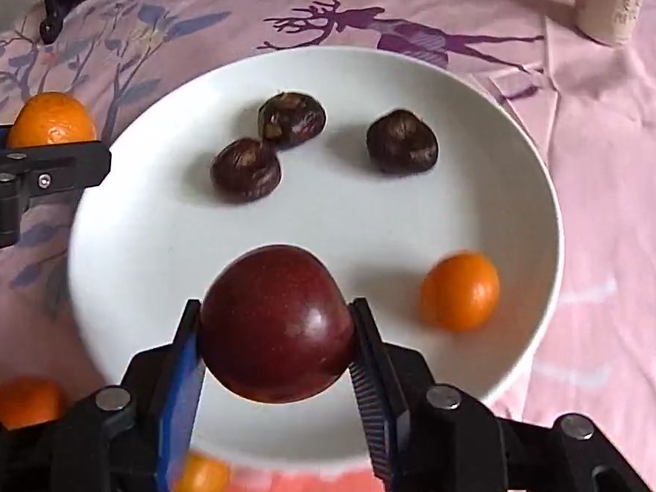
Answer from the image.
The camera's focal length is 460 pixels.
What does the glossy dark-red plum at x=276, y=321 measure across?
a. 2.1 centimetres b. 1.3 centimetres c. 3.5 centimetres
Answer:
c
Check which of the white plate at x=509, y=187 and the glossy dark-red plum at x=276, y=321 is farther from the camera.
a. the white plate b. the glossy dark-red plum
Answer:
a
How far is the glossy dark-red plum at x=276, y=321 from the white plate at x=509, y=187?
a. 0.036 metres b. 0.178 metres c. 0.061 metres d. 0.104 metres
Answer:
b
